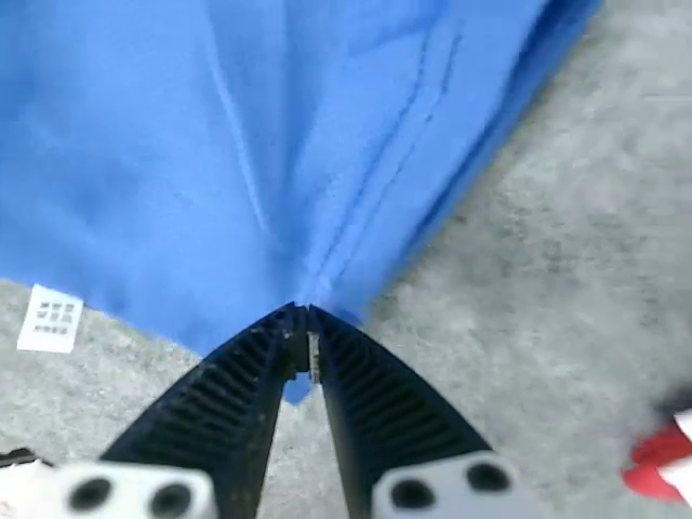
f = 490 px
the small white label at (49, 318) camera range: 18.5 centimeters
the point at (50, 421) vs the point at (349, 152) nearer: the point at (349, 152)
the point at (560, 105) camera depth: 12.2 centimeters
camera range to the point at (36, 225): 16.4 centimeters
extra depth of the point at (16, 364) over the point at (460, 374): 2.7 centimeters
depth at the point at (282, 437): 21.4 centimeters
